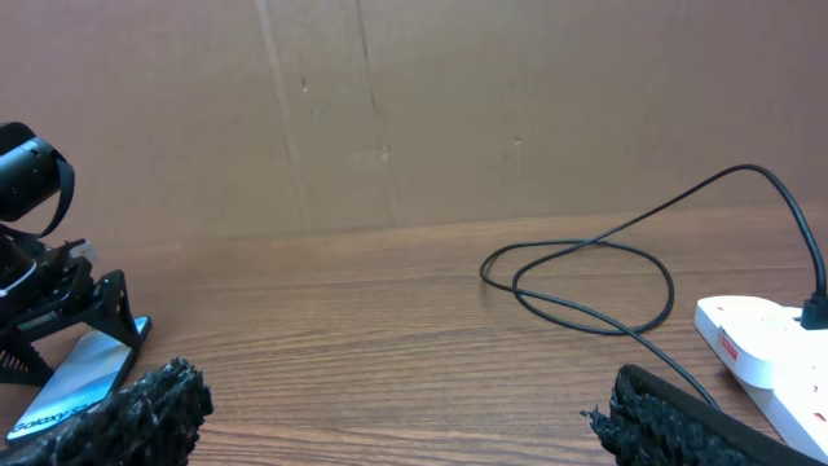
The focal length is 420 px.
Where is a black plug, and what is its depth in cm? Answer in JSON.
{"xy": [815, 308], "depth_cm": 26.8}
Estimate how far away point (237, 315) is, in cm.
48.6
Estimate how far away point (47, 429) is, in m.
0.352
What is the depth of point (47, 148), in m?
0.366
